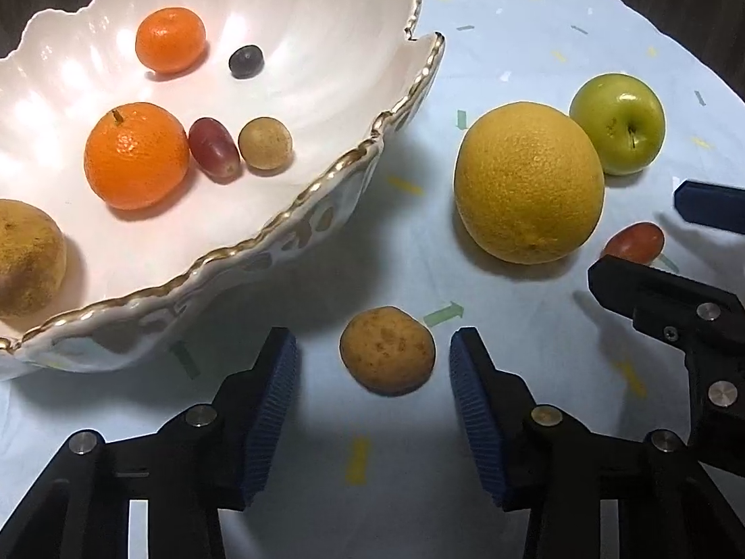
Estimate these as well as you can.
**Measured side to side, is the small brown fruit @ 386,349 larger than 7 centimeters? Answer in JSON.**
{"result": false}

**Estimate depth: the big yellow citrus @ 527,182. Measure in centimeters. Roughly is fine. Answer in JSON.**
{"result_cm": 12}

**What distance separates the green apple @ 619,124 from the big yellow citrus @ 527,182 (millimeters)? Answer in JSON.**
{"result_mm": 76}

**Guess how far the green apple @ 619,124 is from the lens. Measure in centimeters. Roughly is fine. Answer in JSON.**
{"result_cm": 15}

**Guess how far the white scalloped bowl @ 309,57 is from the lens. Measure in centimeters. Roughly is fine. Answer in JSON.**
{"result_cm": 21}

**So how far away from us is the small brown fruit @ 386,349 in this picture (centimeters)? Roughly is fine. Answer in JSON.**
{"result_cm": 11}

